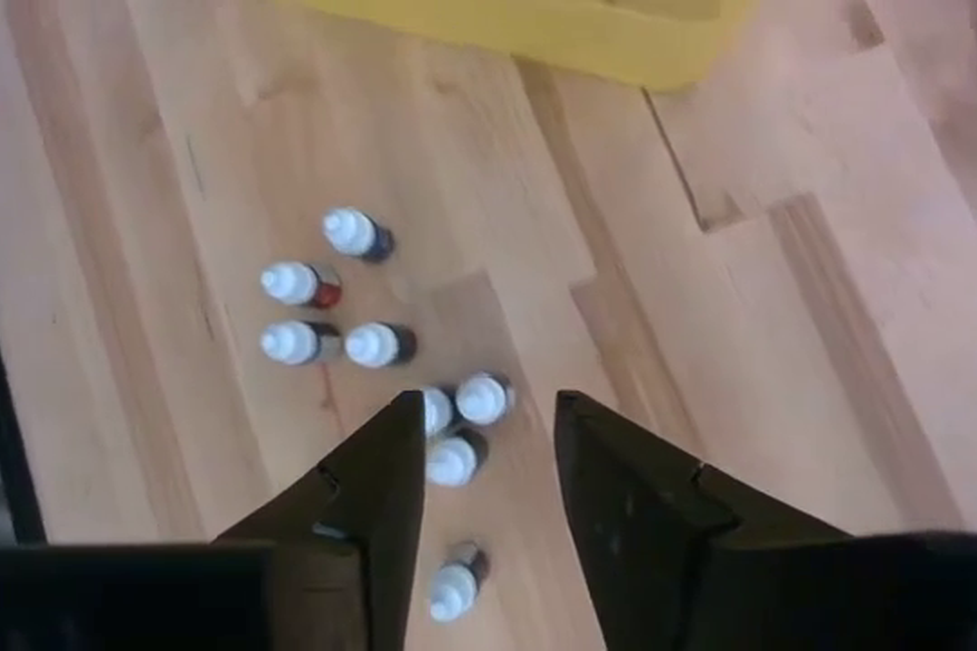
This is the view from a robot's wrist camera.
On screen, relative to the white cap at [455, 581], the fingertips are higher.
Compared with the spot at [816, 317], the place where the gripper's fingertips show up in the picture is lower.
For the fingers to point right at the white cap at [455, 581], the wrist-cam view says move down.
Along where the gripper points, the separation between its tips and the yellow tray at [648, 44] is 13.4 cm.
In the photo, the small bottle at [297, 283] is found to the left of the gripper.
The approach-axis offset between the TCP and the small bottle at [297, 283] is 13.7 cm.
